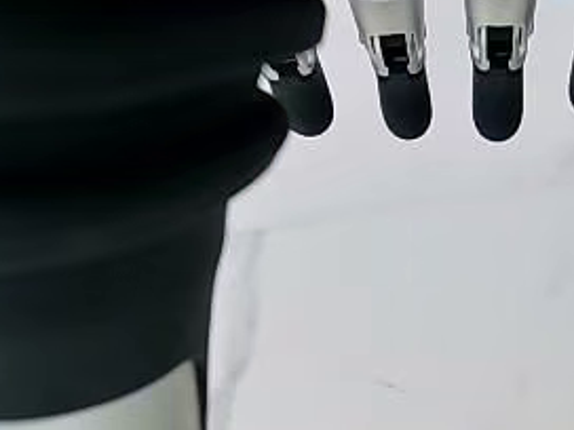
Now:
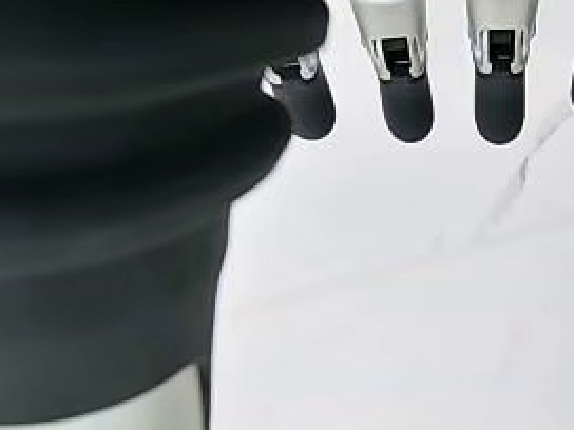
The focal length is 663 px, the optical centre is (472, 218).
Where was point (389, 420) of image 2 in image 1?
[455, 315]
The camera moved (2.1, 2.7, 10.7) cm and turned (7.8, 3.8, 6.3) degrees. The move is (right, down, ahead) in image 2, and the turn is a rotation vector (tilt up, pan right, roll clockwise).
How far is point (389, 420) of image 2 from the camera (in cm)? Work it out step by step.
Same point in image 1: (455, 315)
Lens distortion: small
Corrected for the turn = (455, 315) rotated by (-7.8, -3.8, -6.3) degrees = (426, 414)
Shift in x = 426 - 389 = 37 px
Pixels from centre = 426 - 472 = -46 px
Depth = (focal length * move right - pixels from centre * move ahead) / shift = (663 * 2.1 - (-46) * 10.7) / 37 = (1392.3 - (-492.2)) / 37 = 1884.5 / 37 = 50.9 cm
